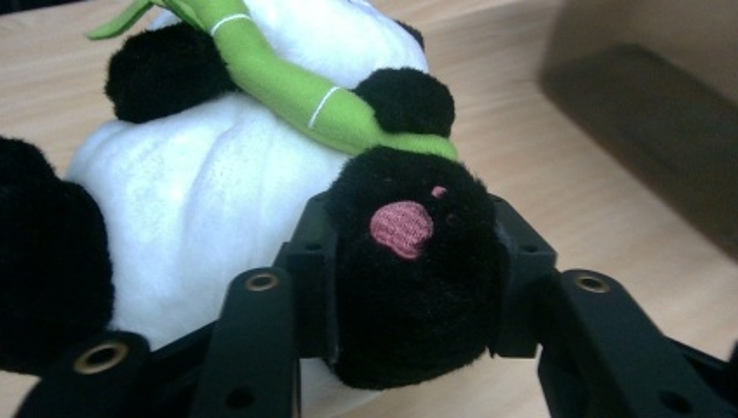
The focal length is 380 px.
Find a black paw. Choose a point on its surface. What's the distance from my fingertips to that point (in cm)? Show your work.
Where the fingertips would meet: pixel (403, 231), depth ≈ 11.2 cm
Black paw: pixel (408, 206), depth ≈ 8.2 cm
Ahead = object depth − fingertip depth = 8.2 − 11.2 = -3.0 cm
Right of the fingertips ≈ -0.2 cm
Down from the fingertips ≈ -0.7 cm
Distance = √(ahead² + right² + down²) = √((-3.0)² + (-0.2)² + (-0.7)²) = 3.1 cm
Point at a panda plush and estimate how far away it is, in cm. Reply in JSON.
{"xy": [131, 237], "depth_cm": 10.4}
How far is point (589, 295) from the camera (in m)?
0.07
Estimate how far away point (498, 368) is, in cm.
17.5
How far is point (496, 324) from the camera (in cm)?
8.1
